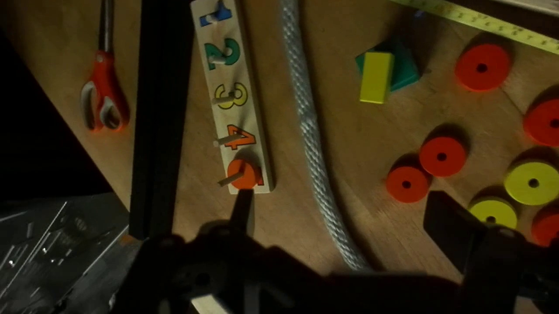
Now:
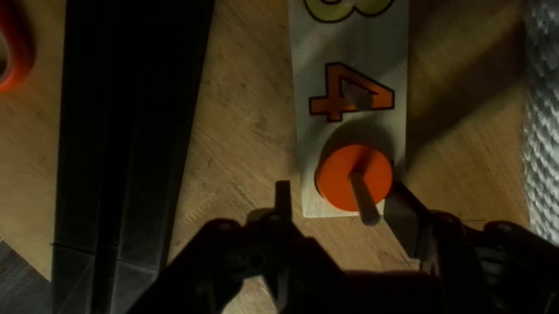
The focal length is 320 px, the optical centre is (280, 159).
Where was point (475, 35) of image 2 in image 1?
[285, 113]
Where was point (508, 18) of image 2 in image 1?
[297, 106]
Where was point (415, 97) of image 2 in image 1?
[266, 140]
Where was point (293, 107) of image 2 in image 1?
[219, 142]
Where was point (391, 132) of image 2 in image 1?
[255, 156]
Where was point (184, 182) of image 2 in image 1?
[181, 173]
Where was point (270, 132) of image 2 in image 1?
[211, 153]
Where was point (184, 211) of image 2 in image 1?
[181, 187]
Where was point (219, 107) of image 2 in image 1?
[192, 141]
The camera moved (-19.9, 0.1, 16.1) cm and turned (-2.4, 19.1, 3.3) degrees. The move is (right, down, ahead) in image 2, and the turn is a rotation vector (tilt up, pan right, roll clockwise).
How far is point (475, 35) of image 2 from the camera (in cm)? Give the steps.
Match in image 1: (285, 113)
Lens distortion: small
With the camera's turn undone = (285, 113) rotated by (2.4, -19.1, -3.3) degrees = (171, 99)
Shift in x = 171 − 475 = -304 px
Pixels from centre = 171 − 280 = -109 px
Depth = (focal length × move right − pixels from centre × move ahead) ÷ shift = (320 × (-19.9) − (-109) × 16.1) ÷ (-304) = (-6368 − (-1754.9)) ÷ (-304) = -4613.1 ÷ (-304) = 15.2 cm
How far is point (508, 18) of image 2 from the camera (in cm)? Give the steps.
Match in image 1: (297, 106)
Lens distortion: small
With the camera's turn undone = (297, 106) rotated by (2.4, -19.1, -3.3) degrees = (184, 92)
Shift in x = 184 − 508 = -324 px
Pixels from centre = 184 − 280 = -96 px
Depth = (focal length × move right − pixels from centre × move ahead) ÷ shift = (320 × (-19.9) − (-96) × 16.1) ÷ (-324) = (-6368 − (-1545.6)) ÷ (-324) = -4822.4 ÷ (-324) = 14.9 cm
